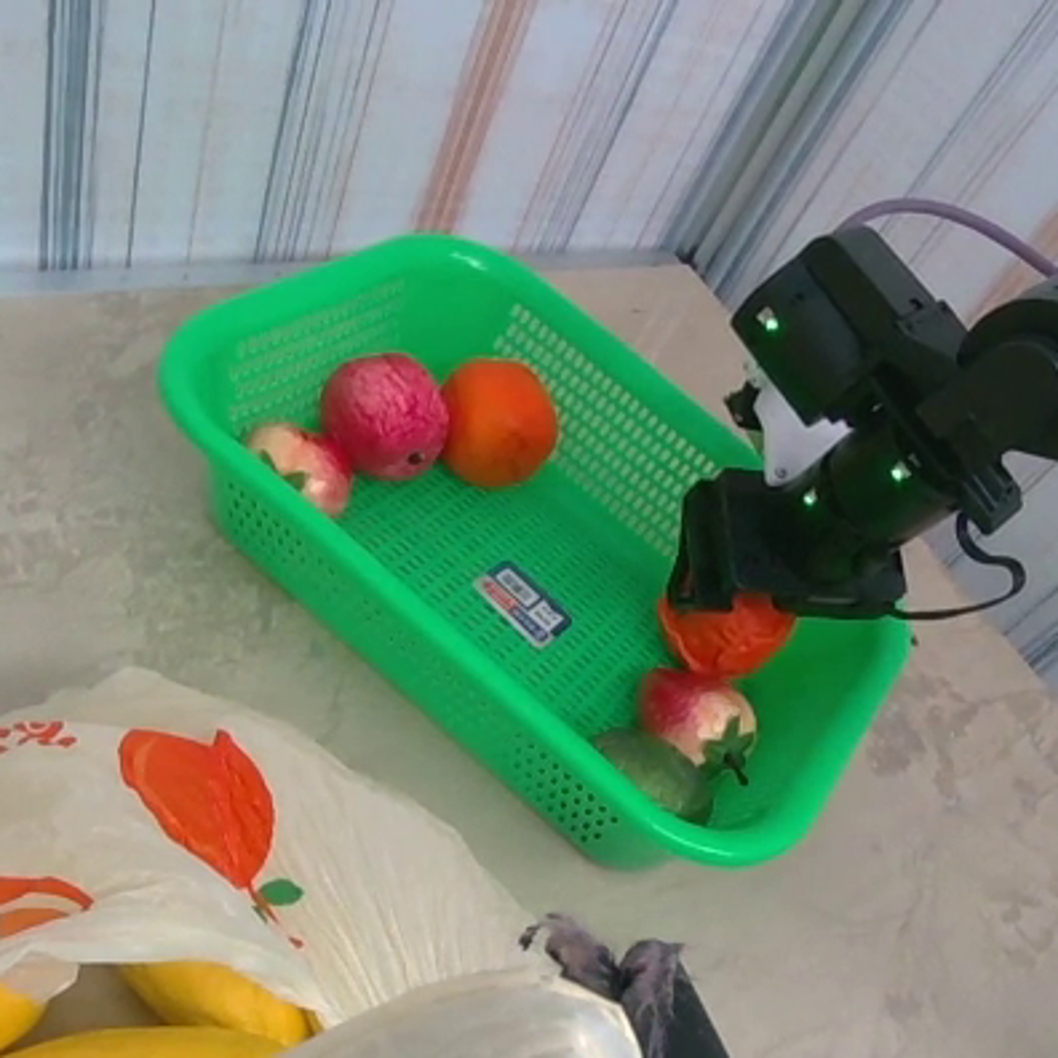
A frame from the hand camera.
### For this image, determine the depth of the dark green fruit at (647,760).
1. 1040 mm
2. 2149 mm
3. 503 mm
3

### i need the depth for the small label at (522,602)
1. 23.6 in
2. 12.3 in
1

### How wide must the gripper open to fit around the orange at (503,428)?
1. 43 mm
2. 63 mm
2

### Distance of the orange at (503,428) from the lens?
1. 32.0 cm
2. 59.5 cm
2

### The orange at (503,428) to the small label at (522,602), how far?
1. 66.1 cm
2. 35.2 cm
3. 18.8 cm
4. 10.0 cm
4

